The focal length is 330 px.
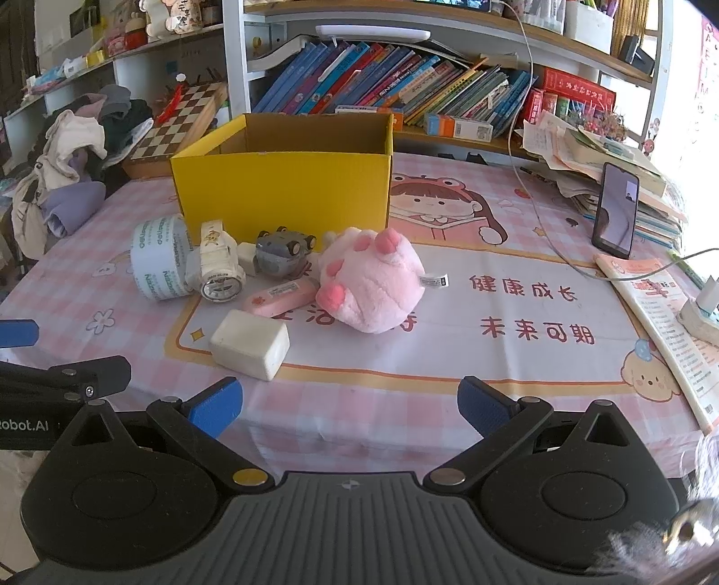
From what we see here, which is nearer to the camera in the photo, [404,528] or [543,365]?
[404,528]

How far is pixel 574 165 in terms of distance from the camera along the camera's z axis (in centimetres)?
44.3

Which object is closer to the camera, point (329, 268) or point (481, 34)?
point (329, 268)

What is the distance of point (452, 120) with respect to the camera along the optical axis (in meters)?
0.613

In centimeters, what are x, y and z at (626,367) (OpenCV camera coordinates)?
(29.0, 7.0, 25.4)

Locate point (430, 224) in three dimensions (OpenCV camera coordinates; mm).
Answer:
(111, -100, 431)

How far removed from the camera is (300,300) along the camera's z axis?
1.011 ft

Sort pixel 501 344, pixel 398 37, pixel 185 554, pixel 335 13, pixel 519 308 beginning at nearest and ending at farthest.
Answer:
pixel 185 554
pixel 501 344
pixel 519 308
pixel 398 37
pixel 335 13

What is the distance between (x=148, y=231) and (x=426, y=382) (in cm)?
27.9

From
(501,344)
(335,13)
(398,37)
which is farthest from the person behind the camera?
(335,13)

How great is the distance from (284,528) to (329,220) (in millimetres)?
325

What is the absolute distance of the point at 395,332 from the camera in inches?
11.53

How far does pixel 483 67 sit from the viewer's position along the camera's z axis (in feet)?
1.896

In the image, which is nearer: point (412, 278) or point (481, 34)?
point (412, 278)

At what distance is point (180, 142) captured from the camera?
1.822 feet

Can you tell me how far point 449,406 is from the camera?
23.9 centimetres

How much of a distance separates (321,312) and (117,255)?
31.1 cm

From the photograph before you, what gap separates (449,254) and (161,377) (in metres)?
0.330

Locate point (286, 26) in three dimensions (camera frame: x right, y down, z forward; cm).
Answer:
(-17.1, -76.3, 69.8)

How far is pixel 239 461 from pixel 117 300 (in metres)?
0.354

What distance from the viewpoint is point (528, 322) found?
30.3cm

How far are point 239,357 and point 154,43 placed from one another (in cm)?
86.2

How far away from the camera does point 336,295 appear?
0.824 ft
